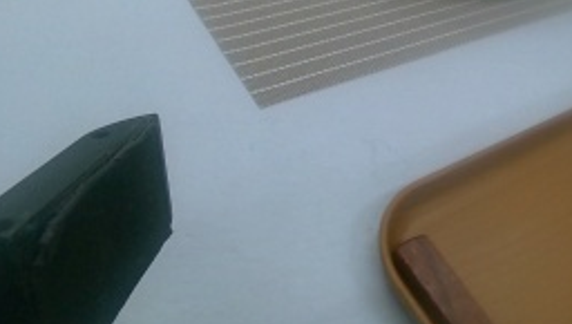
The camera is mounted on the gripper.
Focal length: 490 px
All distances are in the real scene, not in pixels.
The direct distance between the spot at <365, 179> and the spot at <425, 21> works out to 142mm.
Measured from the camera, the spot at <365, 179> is 219mm away.
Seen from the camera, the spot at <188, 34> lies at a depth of 294mm.
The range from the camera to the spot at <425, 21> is 303mm.
